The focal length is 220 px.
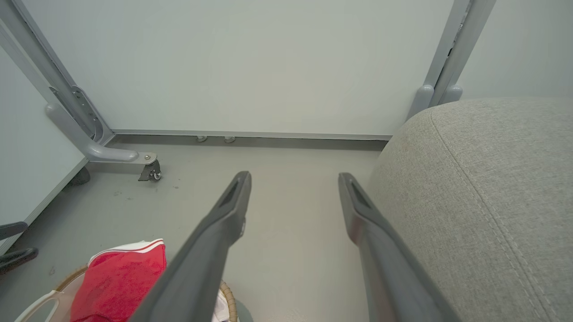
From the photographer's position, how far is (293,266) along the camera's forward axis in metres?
0.471

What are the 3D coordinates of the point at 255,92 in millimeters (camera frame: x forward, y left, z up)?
(587, 83, 181)

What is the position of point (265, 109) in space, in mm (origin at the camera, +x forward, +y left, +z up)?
(623, 59, 142)

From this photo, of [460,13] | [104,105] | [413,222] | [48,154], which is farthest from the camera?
[104,105]

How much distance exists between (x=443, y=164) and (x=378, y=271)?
0.227 meters

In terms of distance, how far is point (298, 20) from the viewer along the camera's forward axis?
46.0cm

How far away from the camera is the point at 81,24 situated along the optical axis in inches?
19.42

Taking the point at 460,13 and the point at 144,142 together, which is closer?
the point at 460,13

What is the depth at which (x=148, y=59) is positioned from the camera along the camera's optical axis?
1.785 ft

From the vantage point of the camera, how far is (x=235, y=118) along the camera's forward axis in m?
0.653

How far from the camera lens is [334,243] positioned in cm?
50.2

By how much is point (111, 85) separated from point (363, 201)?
0.772m

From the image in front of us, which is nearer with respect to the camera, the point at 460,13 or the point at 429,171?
the point at 429,171

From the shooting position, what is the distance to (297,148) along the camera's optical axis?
2.419 feet

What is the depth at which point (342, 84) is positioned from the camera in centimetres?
55.0

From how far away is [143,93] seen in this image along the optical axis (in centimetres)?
61.7

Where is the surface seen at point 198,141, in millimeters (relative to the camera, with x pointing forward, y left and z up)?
(789, 316, 68)

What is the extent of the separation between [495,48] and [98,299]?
0.867 metres

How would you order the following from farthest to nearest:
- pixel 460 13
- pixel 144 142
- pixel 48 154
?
pixel 144 142 → pixel 48 154 → pixel 460 13

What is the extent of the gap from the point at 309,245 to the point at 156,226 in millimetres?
390

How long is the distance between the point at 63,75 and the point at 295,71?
0.648 metres

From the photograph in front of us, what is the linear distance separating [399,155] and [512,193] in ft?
0.438
